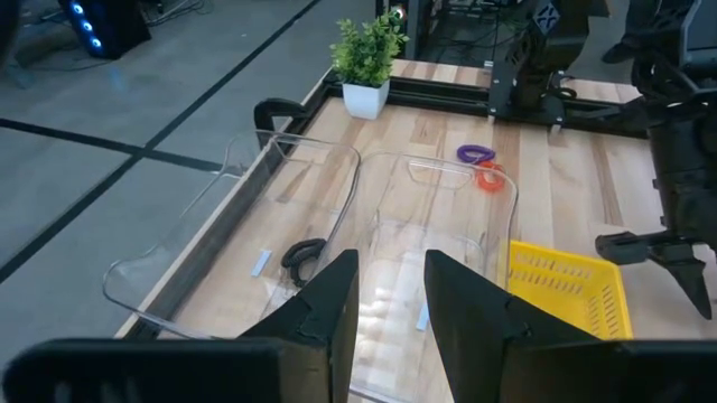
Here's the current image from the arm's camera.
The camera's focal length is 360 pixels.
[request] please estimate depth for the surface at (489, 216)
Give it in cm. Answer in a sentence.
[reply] In camera coordinates, the surface at (489, 216) has a depth of 48.7cm.
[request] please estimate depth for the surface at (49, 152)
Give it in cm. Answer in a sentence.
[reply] In camera coordinates, the surface at (49, 152) has a depth of 209.2cm.
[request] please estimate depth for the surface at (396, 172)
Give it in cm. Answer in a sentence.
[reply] In camera coordinates, the surface at (396, 172) has a depth of 55.4cm.
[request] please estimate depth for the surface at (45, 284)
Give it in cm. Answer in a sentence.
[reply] In camera coordinates, the surface at (45, 284) has a depth of 144.9cm.
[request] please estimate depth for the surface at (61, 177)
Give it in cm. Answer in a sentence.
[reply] In camera coordinates, the surface at (61, 177) has a depth of 193.1cm.
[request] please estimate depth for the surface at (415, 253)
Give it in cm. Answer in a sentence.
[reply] In camera coordinates, the surface at (415, 253) has a depth of 44.8cm.
